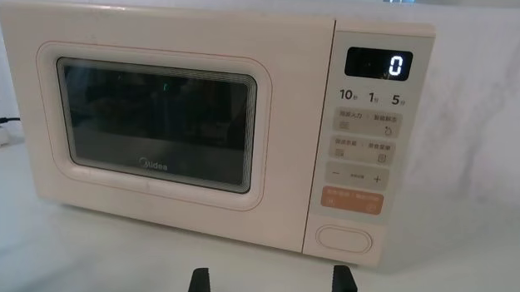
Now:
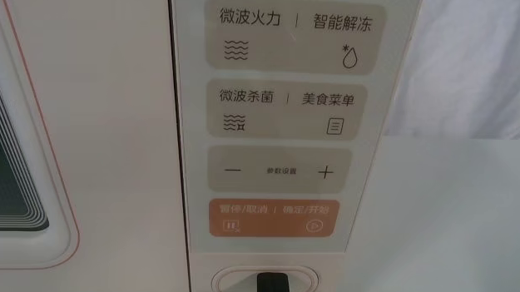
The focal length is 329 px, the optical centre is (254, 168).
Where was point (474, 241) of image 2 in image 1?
[496, 272]
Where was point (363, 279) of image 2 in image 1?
[400, 274]
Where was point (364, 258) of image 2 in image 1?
[404, 264]
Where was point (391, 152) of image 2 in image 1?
[445, 209]
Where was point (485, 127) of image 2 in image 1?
out of view
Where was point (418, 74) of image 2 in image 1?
[477, 154]
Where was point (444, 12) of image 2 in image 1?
[497, 109]
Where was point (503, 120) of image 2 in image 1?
out of view
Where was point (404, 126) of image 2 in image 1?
[466, 194]
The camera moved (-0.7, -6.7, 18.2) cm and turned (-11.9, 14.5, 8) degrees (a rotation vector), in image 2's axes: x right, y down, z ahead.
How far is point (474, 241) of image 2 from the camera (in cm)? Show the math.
In image 1: (496, 272)
Lens distortion: small
With the camera's turn undone = (496, 272) rotated by (11.9, -14.5, -8) degrees = (386, 168)
Disparity in x = 386 - 474 = -88 px
Pixels from centre = 386 - 254 = 132 px
Depth = (focal length · move right - pixels from centre · move ahead) / disparity = (329 · (-0.7) - 132 · 18.2) / (-88) = (-230.3 - 2402.4) / (-88) = -2632.7 / (-88) = 29.9 cm
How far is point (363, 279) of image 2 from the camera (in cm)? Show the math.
In image 1: (400, 274)
Lens distortion: small
With the camera's turn undone = (400, 274) rotated by (11.9, -14.5, -8) degrees = (312, 184)
Disparity in y = 184 - 279 = -95 px
Pixels from centre = 184 - 168 = 16 px
Depth = (focal length · move down - pixels from centre · move ahead) / disparity = (329 · (-6.7) - 16 · 18.2) / (-95) = (-2204.3 - 291.2) / (-95) = -2495.5 / (-95) = 26.3 cm
